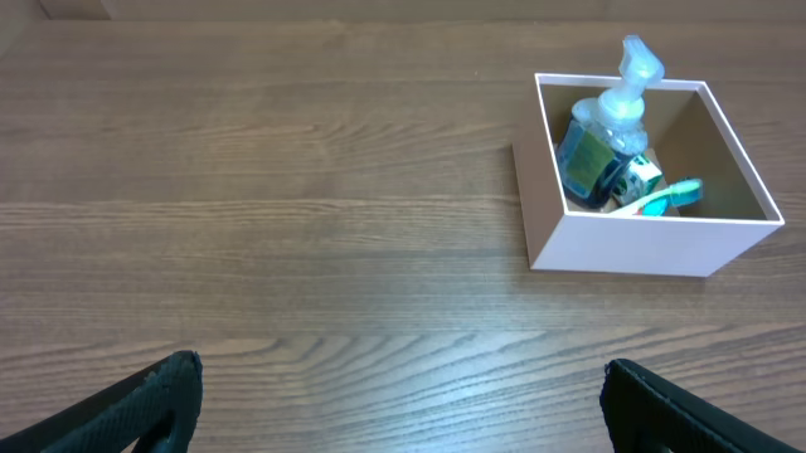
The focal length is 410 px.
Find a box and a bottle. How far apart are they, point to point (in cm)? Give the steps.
Box: at (581, 239), depth ≈ 36.7 cm
Bottle: at (606, 139), depth ≈ 39.1 cm
Difference across the image ≈ 10.2 cm
Depth difference = 39.1 - 36.7 = 2.4 cm
Straight-line distance = √(difference across the image² + depth difference²) = √(10.2² + 2.4²) = 10.5 cm
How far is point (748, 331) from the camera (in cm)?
39.2
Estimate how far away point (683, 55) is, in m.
0.636
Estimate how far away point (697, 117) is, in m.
0.440
